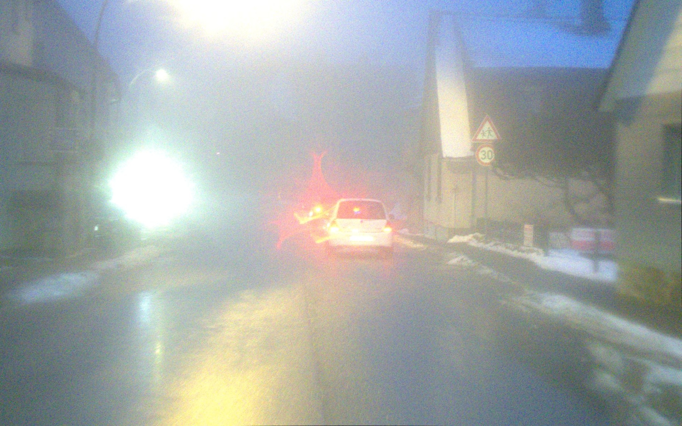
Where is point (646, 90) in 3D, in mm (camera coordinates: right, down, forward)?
(4110, -1571, 16242)

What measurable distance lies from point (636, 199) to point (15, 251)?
43.8 ft

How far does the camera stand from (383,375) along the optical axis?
1018 centimetres

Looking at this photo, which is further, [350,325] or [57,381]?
[350,325]

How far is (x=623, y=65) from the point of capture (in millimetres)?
16402

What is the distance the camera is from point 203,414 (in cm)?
822

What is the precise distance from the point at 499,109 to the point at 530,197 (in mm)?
4421

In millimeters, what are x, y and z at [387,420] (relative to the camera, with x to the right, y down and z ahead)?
(326, 1399, 8070)

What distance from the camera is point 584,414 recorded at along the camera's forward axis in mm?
8540

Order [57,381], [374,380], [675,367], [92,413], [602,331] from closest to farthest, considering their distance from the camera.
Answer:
[92,413] → [57,381] → [374,380] → [675,367] → [602,331]

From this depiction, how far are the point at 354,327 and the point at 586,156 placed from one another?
1644 cm

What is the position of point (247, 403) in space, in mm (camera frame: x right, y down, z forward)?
(-657, 1389, 8708)

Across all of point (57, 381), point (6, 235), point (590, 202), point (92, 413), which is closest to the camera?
point (92, 413)

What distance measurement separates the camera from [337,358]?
1132cm

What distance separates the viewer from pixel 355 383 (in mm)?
9848

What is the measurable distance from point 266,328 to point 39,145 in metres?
14.9

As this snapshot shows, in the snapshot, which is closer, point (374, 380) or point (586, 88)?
point (374, 380)

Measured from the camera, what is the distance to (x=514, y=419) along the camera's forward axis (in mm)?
8289

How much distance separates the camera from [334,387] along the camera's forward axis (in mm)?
9493

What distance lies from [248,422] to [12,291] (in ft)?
31.7

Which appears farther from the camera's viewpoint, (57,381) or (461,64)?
(461,64)

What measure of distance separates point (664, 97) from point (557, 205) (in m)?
20.6

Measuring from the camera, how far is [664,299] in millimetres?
15665
